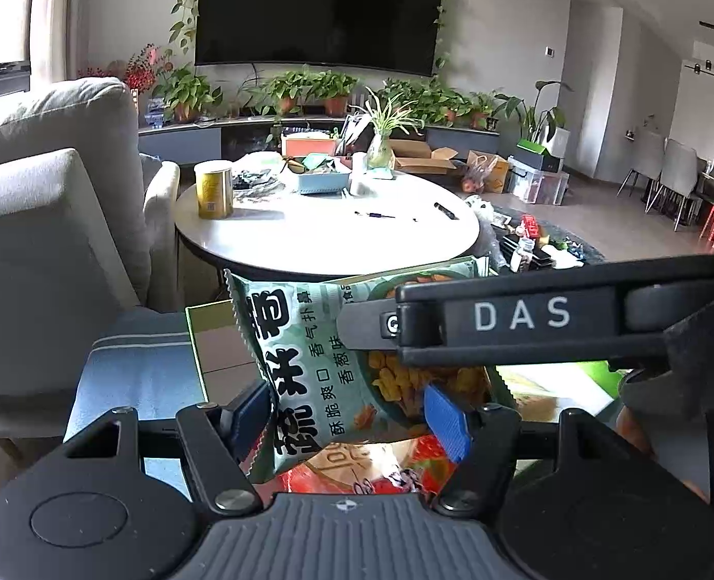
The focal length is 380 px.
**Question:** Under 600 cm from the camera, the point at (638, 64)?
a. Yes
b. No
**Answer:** a

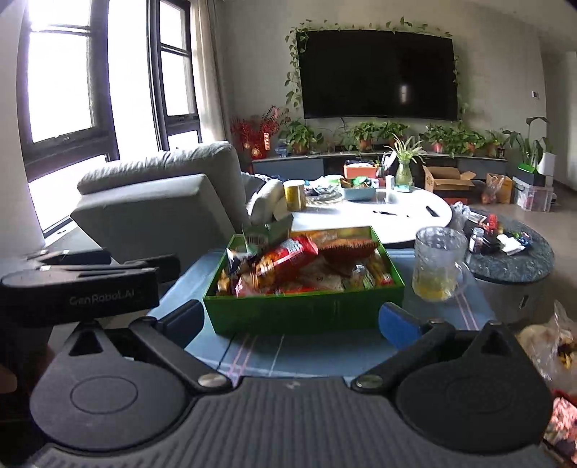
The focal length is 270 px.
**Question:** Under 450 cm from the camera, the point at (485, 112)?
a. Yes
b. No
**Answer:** a

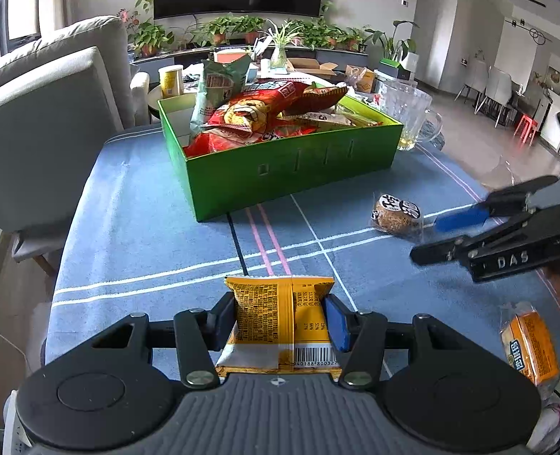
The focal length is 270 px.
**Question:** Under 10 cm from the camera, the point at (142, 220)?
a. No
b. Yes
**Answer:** a

